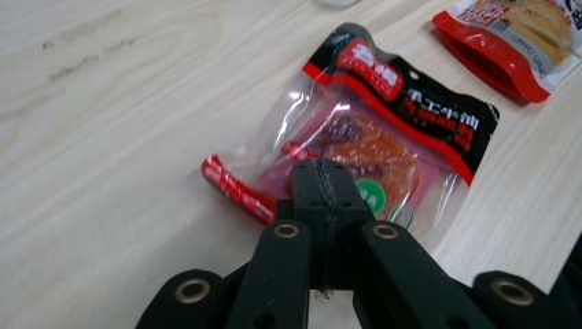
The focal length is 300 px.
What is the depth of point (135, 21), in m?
0.190
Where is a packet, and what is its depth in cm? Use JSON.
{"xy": [364, 114], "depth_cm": 16.2}
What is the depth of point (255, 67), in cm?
18.5
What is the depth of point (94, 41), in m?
0.181
